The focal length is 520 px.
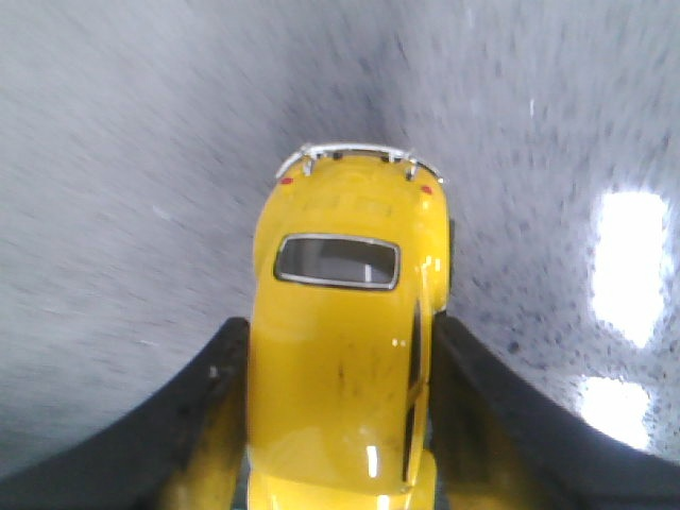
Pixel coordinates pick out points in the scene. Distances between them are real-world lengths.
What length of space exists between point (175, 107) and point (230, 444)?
17.4 cm

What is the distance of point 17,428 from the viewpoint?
260mm

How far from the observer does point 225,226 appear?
226mm

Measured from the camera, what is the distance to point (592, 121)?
0.188 m

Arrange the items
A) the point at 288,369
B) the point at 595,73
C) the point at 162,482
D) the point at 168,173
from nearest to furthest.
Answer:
1. the point at 162,482
2. the point at 288,369
3. the point at 595,73
4. the point at 168,173

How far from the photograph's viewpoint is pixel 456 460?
9.3 cm

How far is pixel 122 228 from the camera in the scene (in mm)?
238

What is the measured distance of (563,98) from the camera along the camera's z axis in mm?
190

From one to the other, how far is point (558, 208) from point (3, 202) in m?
0.249

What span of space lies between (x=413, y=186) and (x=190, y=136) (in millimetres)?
140

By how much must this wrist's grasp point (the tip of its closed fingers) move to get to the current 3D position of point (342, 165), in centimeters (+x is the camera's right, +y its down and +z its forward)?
(0.1, -4.9, 0.4)

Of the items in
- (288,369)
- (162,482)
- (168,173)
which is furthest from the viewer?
(168,173)

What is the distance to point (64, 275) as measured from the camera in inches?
9.75

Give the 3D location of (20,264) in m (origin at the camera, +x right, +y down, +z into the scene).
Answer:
(-0.153, 0.014, 0.253)

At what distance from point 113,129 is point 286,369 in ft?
0.587

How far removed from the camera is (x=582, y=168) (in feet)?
0.623

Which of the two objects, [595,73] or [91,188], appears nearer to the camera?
[595,73]

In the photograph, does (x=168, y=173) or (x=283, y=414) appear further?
(x=168, y=173)

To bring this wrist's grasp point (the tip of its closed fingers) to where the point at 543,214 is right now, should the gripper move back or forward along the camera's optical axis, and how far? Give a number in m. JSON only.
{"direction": "forward", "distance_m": 0.078}

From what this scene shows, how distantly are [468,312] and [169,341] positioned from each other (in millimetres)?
132

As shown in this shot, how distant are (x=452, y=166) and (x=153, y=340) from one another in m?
0.152

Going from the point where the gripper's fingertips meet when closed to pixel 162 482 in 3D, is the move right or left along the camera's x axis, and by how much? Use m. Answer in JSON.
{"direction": "left", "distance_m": 0.018}

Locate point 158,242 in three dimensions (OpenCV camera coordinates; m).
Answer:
(-0.081, 0.004, 0.234)

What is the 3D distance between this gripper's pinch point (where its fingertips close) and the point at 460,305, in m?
0.099

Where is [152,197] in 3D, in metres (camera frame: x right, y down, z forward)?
(-0.084, -0.016, 0.234)

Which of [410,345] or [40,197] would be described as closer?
[410,345]

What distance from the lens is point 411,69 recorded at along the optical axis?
202mm
